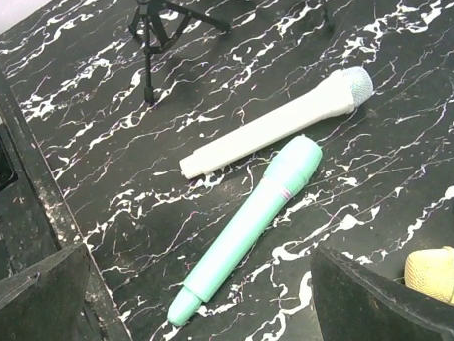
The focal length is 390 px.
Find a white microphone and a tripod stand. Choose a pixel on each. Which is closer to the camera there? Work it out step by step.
White microphone: at (345, 88), depth ≈ 42.4 cm
Tripod stand: at (151, 3), depth ≈ 50.0 cm
Compare the depths: 42.4 < 50.0
Closer: white microphone
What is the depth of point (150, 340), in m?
0.403
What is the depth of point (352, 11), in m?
0.529
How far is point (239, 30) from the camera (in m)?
0.570
